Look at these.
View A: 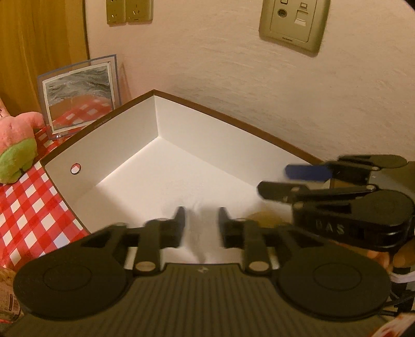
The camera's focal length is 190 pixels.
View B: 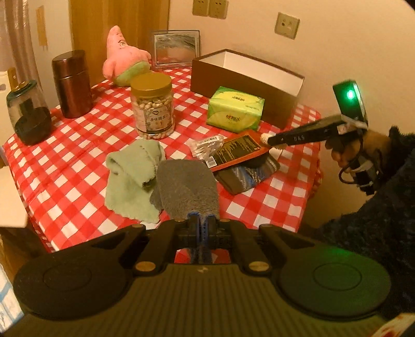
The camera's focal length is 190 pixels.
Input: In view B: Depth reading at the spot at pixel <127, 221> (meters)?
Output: 0.304
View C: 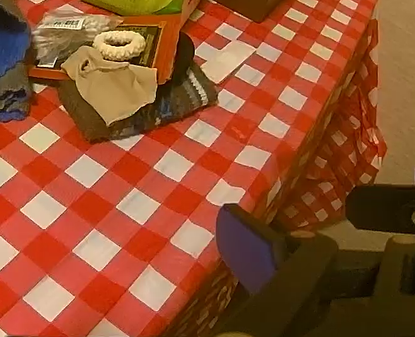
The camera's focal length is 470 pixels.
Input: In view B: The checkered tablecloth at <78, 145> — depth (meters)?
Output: 0.411
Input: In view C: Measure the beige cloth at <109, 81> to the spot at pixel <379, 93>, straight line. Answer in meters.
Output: 0.617
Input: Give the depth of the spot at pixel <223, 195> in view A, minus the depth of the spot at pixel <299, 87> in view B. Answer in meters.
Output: -0.299
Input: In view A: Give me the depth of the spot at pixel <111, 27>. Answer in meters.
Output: 0.350
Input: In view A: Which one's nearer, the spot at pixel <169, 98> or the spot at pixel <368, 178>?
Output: spot at pixel <368, 178>
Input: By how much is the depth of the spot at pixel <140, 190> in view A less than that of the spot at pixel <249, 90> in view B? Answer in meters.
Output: 0.192
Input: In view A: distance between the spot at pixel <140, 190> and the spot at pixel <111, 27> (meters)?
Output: 0.403
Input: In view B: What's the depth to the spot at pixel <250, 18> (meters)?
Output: 0.583
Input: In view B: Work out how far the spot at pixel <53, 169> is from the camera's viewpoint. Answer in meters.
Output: 0.347
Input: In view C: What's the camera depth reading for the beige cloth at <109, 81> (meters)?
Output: 0.409
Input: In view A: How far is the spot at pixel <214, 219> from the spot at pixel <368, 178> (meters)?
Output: 0.227
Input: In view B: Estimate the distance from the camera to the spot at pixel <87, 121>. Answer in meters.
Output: 0.479
